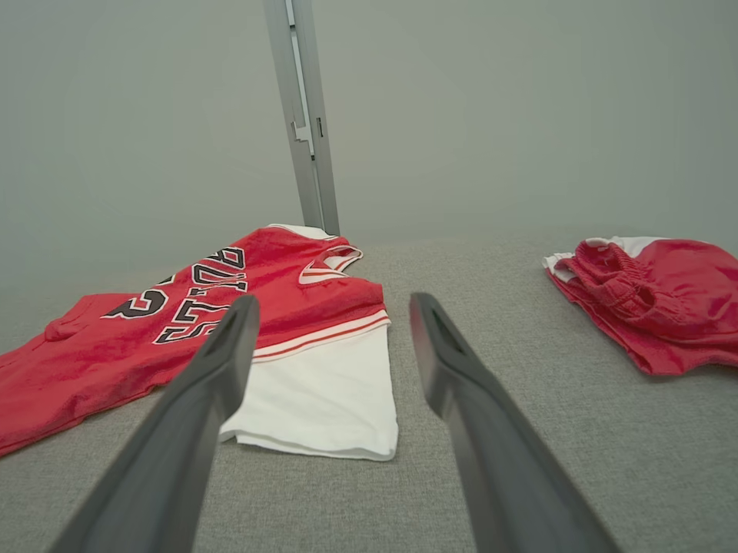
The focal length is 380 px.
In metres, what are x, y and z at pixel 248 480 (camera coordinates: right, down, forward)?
(-0.070, 0.120, 0.214)

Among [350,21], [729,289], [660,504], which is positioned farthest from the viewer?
[350,21]

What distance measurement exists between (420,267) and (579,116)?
436 mm

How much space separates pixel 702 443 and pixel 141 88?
2.542 ft

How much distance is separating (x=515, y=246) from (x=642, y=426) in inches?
9.44

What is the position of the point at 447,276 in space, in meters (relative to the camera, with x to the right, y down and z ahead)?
(0.077, 0.001, 0.392)

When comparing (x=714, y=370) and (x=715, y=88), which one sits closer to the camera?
(x=714, y=370)

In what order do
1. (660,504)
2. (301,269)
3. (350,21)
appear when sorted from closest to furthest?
(660,504)
(301,269)
(350,21)

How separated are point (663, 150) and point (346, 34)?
53.9 centimetres

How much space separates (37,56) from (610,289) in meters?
0.843

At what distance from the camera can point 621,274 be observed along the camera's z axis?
30.1cm

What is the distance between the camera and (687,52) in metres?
0.587

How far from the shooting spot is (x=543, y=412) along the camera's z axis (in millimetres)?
250

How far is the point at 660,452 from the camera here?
0.742ft

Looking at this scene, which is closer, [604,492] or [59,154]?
[604,492]

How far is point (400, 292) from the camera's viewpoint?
1.216 ft

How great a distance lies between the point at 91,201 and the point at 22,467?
0.610 meters

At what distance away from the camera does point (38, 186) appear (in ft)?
2.131

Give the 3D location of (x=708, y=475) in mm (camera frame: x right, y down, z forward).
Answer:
(179, 105, 214)

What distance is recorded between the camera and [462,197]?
2.367 feet

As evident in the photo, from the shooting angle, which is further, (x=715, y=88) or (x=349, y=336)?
(x=715, y=88)

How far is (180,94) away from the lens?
0.584 m

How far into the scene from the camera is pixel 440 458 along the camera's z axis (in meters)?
0.225
